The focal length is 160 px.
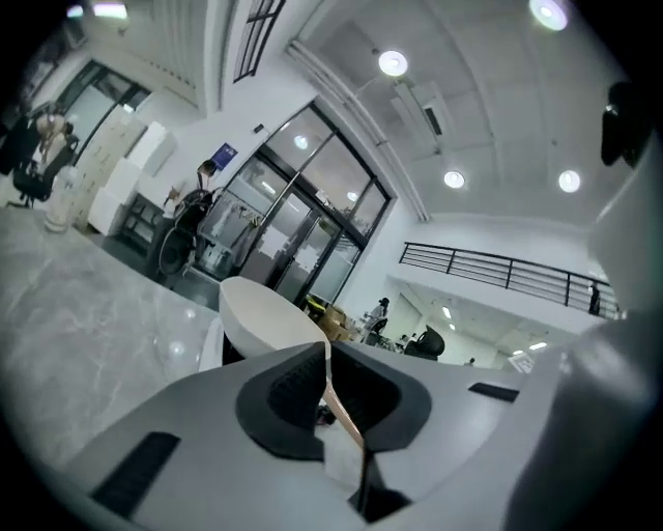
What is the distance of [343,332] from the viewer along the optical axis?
3.008 meters

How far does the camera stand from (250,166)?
7.460 feet

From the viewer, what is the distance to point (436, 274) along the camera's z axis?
3.383 metres

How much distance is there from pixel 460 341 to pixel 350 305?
3.821m

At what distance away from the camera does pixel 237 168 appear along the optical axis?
202.3 cm

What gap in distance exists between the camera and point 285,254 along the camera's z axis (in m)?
3.032

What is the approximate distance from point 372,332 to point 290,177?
3791 mm

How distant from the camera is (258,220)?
2.335 m

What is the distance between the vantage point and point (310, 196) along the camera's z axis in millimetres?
3012

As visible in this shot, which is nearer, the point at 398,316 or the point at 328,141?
the point at 328,141

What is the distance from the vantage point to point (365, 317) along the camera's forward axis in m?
3.886

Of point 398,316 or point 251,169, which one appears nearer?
point 251,169

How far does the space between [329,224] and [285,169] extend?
147.2 cm

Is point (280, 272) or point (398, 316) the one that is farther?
point (398, 316)

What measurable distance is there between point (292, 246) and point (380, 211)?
266.9 centimetres

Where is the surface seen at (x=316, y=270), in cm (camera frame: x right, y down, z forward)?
(-27.8, 10.7, 346.3)

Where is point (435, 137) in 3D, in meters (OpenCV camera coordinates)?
(2.260, -2.716, 2.355)

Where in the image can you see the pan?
(267, 314)
